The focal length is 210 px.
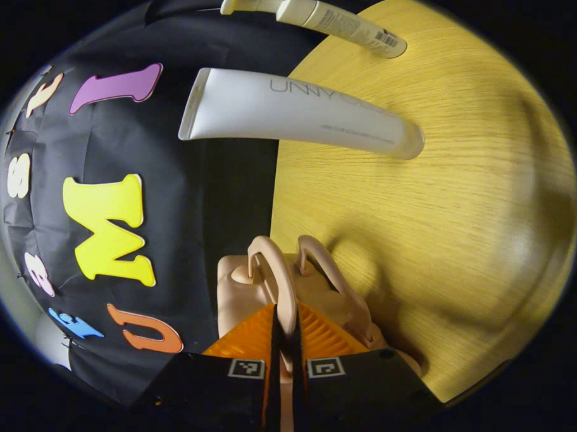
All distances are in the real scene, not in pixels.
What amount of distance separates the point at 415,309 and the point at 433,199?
0.107 meters

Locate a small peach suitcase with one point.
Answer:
(236, 288)

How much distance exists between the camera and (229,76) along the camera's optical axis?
0.072m

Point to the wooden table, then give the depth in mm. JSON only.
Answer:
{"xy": [441, 244], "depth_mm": 121}

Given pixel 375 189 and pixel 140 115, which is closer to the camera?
pixel 375 189

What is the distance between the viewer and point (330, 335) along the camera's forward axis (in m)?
0.084

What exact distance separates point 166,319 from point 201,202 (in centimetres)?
45.9

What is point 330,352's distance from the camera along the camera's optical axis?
70 mm

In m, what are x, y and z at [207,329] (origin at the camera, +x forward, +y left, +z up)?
(0.519, 0.267, -0.420)

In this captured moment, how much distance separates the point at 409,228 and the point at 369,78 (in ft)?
0.685

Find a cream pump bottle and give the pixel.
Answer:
[334, 24]

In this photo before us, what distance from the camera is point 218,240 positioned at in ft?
1.496

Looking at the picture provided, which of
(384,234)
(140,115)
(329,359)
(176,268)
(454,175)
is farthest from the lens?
(176,268)

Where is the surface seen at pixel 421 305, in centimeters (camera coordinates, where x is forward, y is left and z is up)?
(12.7, -11.3, -8.6)

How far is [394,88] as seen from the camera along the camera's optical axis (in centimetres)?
14.8

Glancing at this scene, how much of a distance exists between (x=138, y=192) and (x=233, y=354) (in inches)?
18.15

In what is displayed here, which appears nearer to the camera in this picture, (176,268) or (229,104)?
(229,104)

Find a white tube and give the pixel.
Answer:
[295,114]

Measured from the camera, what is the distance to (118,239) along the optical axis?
1.243 ft

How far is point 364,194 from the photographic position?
8.25 inches

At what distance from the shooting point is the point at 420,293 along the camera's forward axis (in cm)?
13.1
